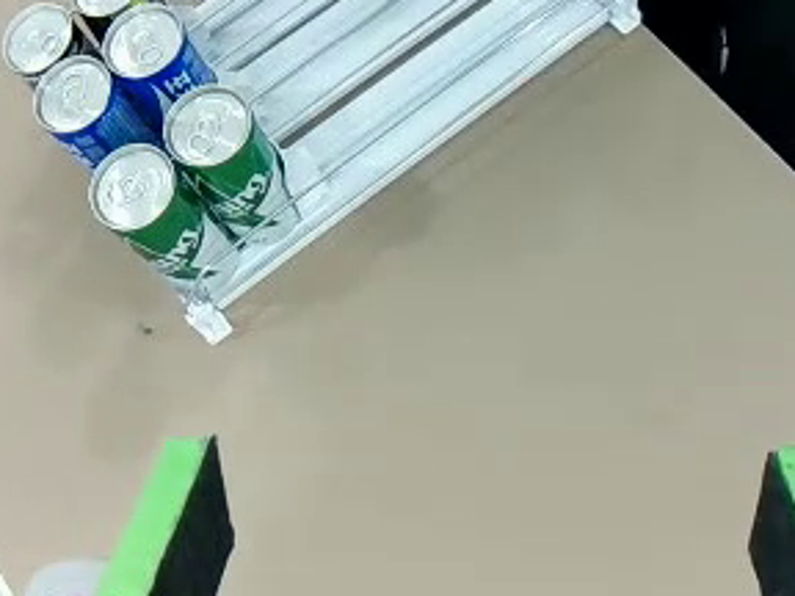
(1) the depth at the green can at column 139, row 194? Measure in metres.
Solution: 0.530m
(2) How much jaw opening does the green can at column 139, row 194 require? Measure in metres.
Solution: 0.048m
